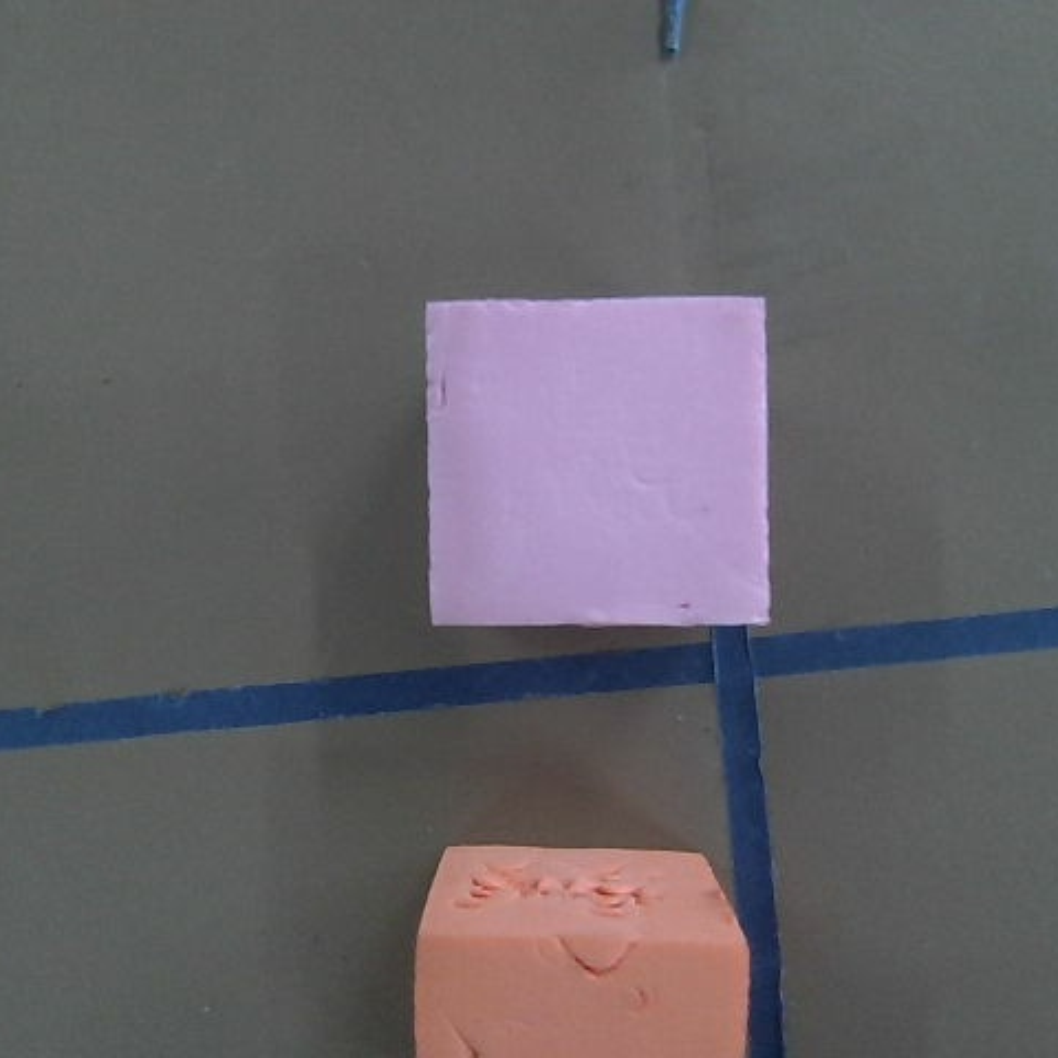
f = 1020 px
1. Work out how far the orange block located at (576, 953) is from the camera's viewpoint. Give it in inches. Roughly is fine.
8 inches
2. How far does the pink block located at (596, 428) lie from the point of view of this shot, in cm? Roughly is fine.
19 centimeters
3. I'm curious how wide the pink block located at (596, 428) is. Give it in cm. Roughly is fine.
6 centimeters
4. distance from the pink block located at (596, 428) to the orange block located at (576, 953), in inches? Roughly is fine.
4 inches
